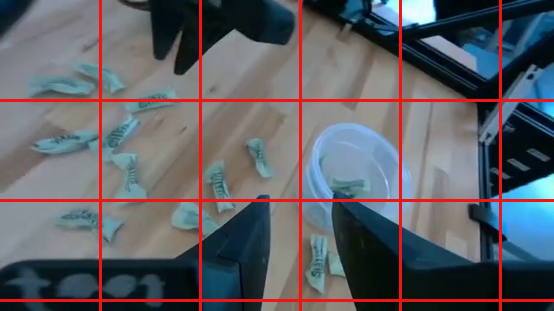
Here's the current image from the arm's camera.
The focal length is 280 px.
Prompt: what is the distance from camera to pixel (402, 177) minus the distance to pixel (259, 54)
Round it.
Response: -0.16 meters

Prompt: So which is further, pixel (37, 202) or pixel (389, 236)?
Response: pixel (37, 202)

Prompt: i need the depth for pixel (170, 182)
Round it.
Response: 0.29 meters

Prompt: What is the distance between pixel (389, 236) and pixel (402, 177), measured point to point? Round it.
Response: 0.23 meters

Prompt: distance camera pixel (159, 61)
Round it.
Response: 0.37 meters

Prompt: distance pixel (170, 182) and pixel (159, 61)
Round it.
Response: 0.18 meters

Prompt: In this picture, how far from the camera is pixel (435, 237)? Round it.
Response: 0.36 meters

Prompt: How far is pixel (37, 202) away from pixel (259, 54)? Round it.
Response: 0.34 meters

